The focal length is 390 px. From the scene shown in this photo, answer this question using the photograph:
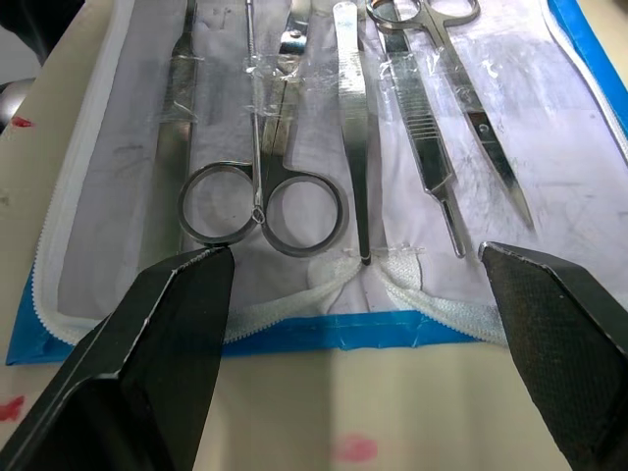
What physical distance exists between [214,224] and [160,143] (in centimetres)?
3.6

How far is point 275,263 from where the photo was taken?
102 millimetres

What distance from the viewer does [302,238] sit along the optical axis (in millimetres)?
104

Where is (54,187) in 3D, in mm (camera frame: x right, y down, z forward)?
(-77, -13, 114)

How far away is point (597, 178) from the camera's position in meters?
0.107

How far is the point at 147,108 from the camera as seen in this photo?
129mm

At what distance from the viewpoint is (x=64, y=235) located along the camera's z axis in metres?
0.106

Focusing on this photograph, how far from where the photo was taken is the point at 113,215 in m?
0.109

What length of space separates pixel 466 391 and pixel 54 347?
0.096m

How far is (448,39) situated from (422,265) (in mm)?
90

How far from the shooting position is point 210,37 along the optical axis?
14.7cm

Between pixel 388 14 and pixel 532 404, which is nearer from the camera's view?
pixel 532 404

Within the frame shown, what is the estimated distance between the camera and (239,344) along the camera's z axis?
9.1 cm

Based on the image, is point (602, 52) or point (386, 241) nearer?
point (386, 241)

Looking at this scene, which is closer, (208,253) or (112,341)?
(112,341)

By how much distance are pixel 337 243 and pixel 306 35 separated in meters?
0.088

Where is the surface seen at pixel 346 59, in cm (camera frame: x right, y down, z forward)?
(1.1, -6.0, 13.4)

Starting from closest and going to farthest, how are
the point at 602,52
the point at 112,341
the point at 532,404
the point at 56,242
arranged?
the point at 112,341
the point at 532,404
the point at 56,242
the point at 602,52

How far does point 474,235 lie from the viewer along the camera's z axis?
0.330ft

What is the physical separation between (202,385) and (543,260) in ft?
0.242

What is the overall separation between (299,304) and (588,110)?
108 millimetres

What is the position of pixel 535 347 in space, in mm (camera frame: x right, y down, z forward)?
(44, 23, 76)

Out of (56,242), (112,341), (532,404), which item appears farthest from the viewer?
(56,242)
